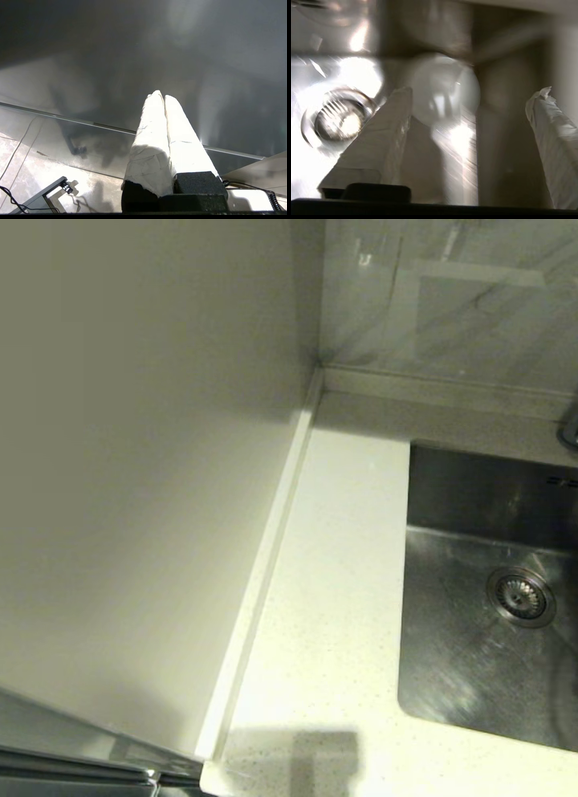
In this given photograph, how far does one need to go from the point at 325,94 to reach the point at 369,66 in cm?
8.4

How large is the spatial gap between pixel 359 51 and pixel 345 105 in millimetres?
97

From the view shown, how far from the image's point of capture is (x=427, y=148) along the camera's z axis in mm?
392

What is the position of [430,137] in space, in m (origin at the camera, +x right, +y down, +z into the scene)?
(-0.007, 0.061, 0.391)

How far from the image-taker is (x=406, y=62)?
0.358m

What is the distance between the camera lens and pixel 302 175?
346 mm

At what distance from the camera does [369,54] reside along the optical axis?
34.0cm

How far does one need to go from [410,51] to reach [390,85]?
7.5cm

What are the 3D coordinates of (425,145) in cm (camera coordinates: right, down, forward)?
(-1.9, 7.7, 39.1)

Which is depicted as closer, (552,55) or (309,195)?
(552,55)

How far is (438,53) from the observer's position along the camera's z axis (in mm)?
339

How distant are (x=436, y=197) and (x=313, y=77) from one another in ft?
1.037

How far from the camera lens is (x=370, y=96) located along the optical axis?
35.7 centimetres

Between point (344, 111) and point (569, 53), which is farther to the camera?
point (344, 111)

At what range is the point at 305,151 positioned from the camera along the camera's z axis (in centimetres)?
34.4

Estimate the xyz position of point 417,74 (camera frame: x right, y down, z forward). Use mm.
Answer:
(-32, -62, 363)

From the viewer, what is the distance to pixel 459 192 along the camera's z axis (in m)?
0.403

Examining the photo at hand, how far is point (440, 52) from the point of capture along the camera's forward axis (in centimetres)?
33.9

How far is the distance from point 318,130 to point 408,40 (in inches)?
8.51

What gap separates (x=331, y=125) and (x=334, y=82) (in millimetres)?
75
